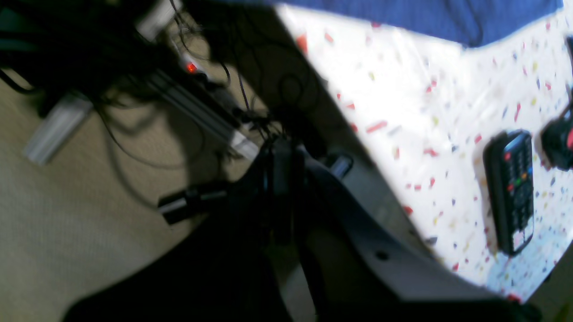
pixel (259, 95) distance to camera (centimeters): 94.5
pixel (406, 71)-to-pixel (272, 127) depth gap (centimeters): 80.7
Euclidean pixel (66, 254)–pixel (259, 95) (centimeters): 95.5
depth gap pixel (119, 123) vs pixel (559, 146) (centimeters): 55.0
